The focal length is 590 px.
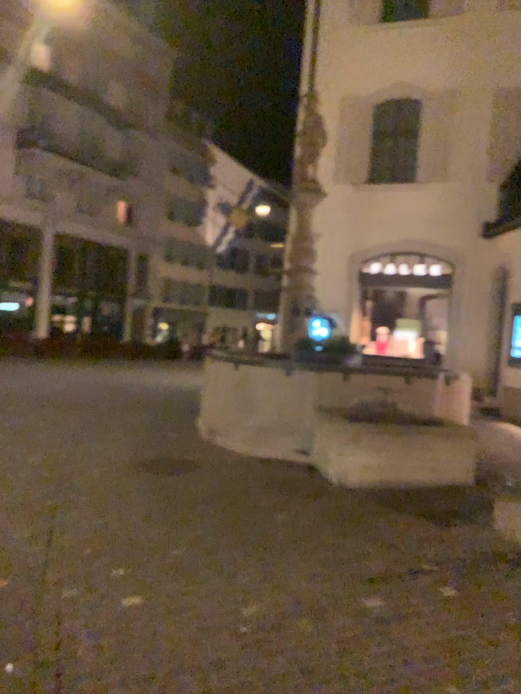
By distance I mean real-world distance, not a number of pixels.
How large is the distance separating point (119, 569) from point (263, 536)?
1087 millimetres

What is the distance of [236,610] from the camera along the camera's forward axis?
316 centimetres

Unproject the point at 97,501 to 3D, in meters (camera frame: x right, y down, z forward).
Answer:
(-1.30, 1.30, 4.72)

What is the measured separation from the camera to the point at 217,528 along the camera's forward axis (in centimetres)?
436

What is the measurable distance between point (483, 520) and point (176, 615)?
2.81m

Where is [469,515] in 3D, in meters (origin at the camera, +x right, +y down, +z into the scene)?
(1.75, 1.47, 4.90)

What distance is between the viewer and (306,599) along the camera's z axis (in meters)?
3.32

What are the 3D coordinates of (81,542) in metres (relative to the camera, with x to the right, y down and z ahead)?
(-1.21, 1.38, 3.99)

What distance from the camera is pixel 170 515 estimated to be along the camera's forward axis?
4578 millimetres

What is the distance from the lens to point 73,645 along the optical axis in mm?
2799

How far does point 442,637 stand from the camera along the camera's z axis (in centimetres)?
300

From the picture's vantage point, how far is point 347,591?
3.44m

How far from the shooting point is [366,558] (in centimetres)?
393

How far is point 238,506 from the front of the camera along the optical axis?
484 cm
